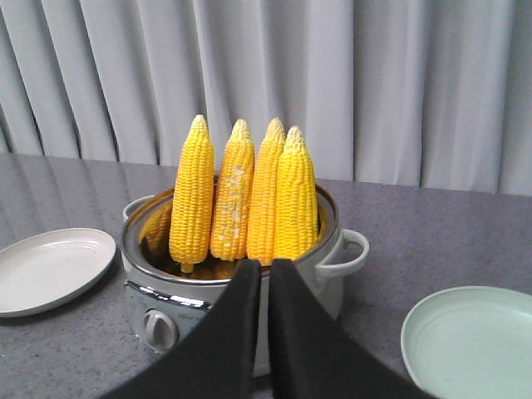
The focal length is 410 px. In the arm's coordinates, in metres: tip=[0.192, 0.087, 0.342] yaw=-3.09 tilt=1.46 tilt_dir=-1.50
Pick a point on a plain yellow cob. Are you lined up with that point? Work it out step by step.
Plain yellow cob: pixel (194, 180)
Going straight down, the gripper lands at: (264, 289)
Gap right in the picture ≈ -0.097 m
Gap up in the picture ≈ 0.346 m
Picture right, in the arm's axes = (cos(yaw), sin(yaw)) = (cos(-3.09), sin(-3.09)) = (-0.999, -0.052)
Picture up, in the arm's axes = (-sin(yaw), cos(yaw)) = (0.052, -0.999)
Move = gap right · picture right + gap up · picture up = -0.097 · (-0.999, -0.052) + 0.346 · (0.052, -0.999) = (0.115, -0.341) m
Goal = tip + move = (0.192, 0.087) + (0.115, -0.341) = (0.307, -0.254) m
Distance to move = √(0.115² + (-0.341)²) = 0.360 m
Lined up (within 0.02 m)? 0.360 ≥ 0.02, so no
